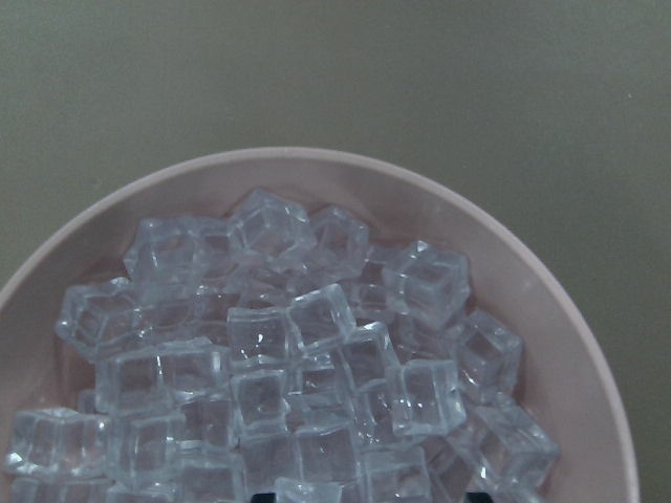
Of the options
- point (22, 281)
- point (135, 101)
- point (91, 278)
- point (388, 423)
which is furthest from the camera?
point (135, 101)

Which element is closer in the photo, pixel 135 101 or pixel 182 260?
pixel 182 260

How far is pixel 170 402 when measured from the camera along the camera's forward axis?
18.1 centimetres

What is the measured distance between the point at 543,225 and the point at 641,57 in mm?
107

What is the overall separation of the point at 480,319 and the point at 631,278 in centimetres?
11.0

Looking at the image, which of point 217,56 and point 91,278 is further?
point 217,56

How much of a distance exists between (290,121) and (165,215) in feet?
0.349

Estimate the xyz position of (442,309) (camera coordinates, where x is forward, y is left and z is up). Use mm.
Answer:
(177, -39, -20)

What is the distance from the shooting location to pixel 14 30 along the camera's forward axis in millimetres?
259

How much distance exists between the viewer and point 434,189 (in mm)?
152

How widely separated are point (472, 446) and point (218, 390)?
97mm

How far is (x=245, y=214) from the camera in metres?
0.175

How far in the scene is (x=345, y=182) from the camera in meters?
0.164

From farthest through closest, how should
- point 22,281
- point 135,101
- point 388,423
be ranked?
point 135,101, point 388,423, point 22,281

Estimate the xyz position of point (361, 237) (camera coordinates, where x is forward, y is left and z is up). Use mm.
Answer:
(183, -9, 6)

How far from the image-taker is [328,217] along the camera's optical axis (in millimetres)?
179

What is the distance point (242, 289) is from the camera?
0.626 feet

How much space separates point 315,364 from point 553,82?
19.1 centimetres

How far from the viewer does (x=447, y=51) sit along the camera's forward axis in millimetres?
257

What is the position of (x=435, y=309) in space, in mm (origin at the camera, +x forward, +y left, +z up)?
(177, -36, -20)

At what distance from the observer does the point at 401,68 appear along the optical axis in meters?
0.256

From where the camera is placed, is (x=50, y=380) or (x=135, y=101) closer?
(x=50, y=380)

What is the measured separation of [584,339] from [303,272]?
0.098 meters
